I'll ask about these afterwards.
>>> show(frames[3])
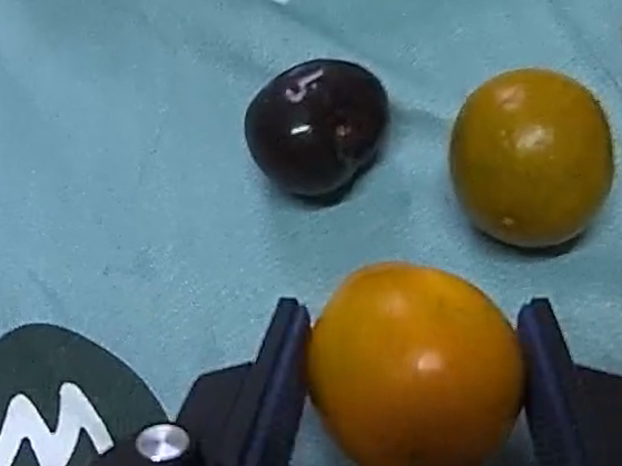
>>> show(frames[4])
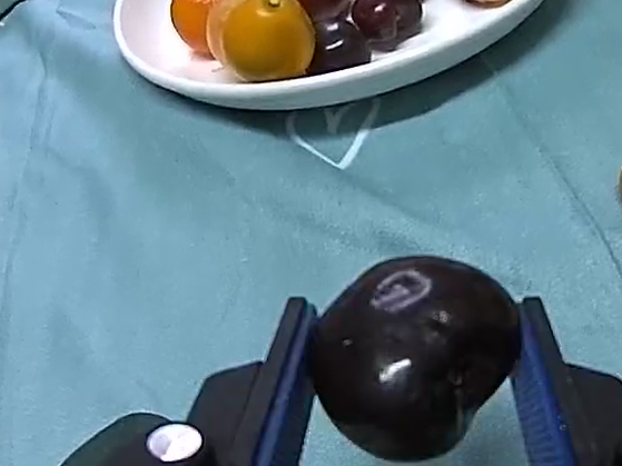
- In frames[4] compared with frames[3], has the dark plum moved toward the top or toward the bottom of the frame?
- toward the bottom
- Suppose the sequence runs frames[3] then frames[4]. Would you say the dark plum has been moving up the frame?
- no
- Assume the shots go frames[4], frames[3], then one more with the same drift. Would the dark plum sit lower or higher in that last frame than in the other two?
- higher
